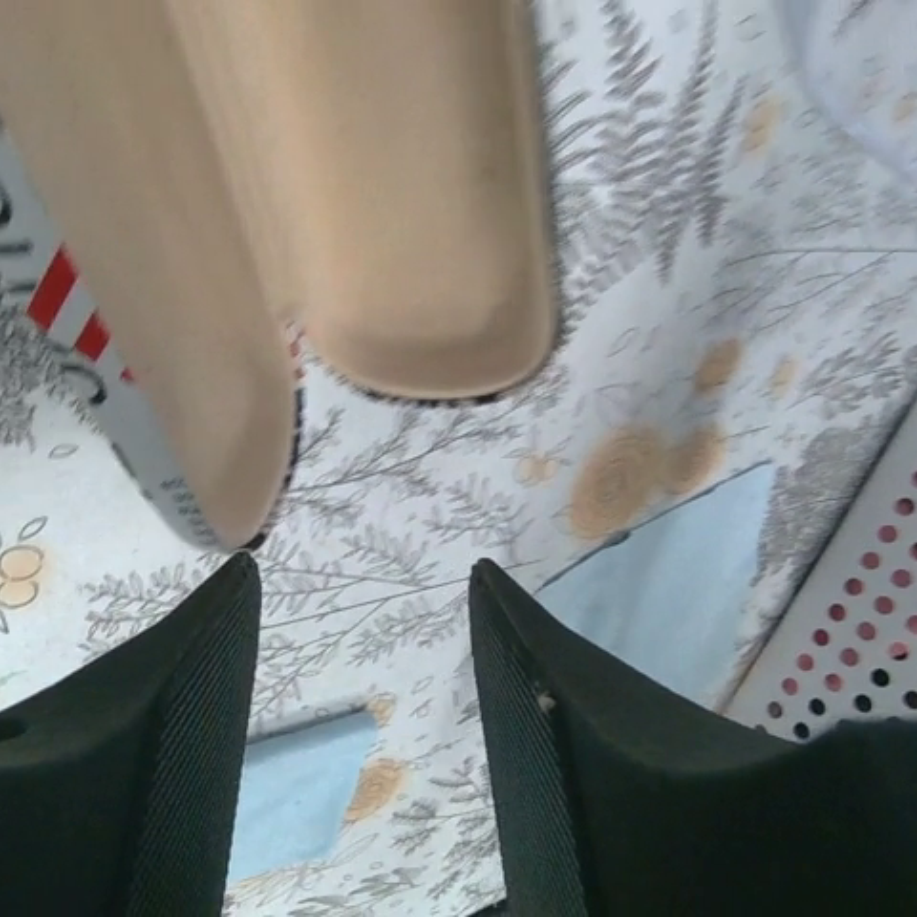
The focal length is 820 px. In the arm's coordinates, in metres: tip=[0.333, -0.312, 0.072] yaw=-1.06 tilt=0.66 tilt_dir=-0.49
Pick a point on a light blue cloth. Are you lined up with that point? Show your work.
Light blue cloth: pixel (652, 593)
Where the gripper would land if lowered straight down: (223, 431)
Gap right in the picture ≈ 0.176 m
Gap up in the picture ≈ -0.125 m
Picture right, in the arm's axes = (cos(yaw), sin(yaw)) = (cos(-1.06), sin(-1.06)) = (0.489, -0.872)
Picture up, in the arm's axes = (-sin(yaw), cos(yaw)) = (0.872, 0.489)
Move = gap right × picture right + gap up × picture up = 0.176 × (0.489, -0.872) + (-0.125) × (0.872, 0.489) = (-0.023, -0.215) m
New position = tip + move = (0.333, -0.312) + (-0.023, -0.215) = (0.310, -0.527) m
Length of the move = √((-0.023)² + (-0.215)²) = 0.216 m
Lined up (within 0.02 m)? 0.216 ≥ 0.02, so no
